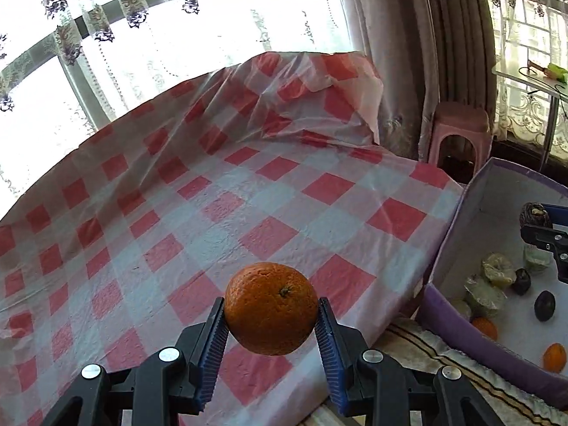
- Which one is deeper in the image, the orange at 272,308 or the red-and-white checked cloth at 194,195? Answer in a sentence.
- From the camera's viewpoint, the farther of the red-and-white checked cloth at 194,195 and the orange at 272,308 is the red-and-white checked cloth.
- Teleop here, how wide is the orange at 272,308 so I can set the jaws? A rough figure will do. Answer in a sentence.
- A gripper closing on the orange at 272,308 needs an opening of about 0.04 meters.
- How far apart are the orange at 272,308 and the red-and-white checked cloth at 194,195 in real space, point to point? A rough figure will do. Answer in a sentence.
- The red-and-white checked cloth at 194,195 lies at a distance from the orange at 272,308 of about 0.39 meters.
